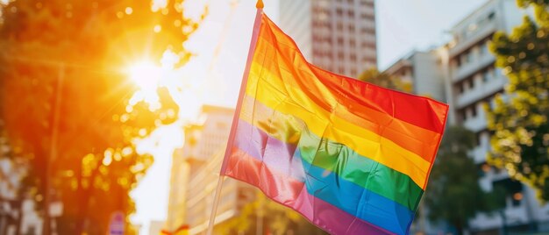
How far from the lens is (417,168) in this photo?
18.3 feet

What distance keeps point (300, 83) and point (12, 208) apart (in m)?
50.3

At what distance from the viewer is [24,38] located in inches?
553

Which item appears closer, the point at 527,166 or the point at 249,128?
the point at 249,128

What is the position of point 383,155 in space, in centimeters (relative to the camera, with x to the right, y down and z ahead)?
(117, 41, 567)

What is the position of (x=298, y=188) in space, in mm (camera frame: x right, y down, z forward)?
(250, 731, 5496)

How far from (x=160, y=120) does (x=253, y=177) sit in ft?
36.3

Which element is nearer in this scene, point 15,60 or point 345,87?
point 345,87

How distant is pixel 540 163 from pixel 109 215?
19.4 m

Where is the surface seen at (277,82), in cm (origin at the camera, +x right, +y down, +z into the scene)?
(3, -37, 572)

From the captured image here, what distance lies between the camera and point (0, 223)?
49.5 metres

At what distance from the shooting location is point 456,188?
34656mm

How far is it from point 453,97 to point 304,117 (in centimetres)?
5277

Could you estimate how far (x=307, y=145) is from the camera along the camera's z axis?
5.68 metres

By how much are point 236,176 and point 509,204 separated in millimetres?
45050

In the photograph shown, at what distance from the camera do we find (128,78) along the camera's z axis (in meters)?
14.4

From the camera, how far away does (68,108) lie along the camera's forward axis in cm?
1498

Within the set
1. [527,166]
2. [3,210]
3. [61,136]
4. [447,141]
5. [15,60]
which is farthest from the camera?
[3,210]

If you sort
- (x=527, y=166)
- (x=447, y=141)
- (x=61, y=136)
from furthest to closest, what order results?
(x=447, y=141) → (x=527, y=166) → (x=61, y=136)

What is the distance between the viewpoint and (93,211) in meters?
25.8

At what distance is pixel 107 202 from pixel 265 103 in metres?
20.4

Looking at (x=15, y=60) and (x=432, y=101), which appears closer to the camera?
(x=432, y=101)

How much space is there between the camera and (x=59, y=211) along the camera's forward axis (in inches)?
783
